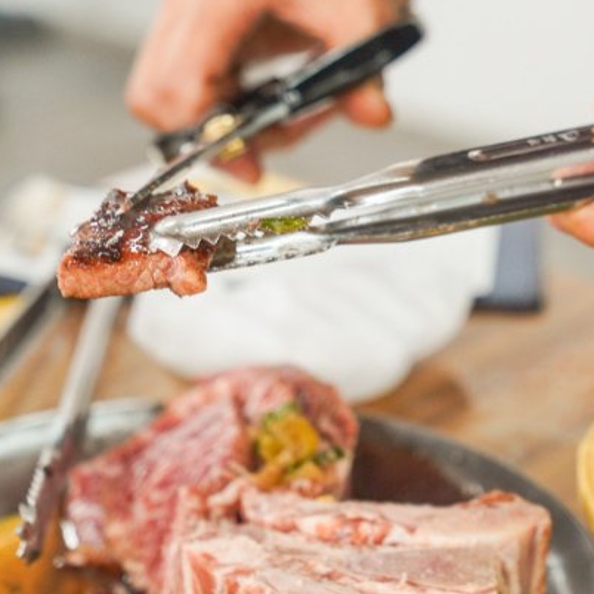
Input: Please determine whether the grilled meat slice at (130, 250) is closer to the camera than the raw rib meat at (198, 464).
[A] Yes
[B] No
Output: A
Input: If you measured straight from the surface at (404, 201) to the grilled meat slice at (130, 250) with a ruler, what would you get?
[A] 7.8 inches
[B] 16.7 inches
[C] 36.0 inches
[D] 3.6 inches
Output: D
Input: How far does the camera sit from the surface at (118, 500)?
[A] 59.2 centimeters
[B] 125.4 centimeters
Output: A
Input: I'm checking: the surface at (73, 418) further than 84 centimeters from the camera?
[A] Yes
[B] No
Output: B
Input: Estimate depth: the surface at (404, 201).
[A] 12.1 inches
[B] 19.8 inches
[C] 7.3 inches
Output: B
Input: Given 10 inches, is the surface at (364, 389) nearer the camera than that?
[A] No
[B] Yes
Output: A
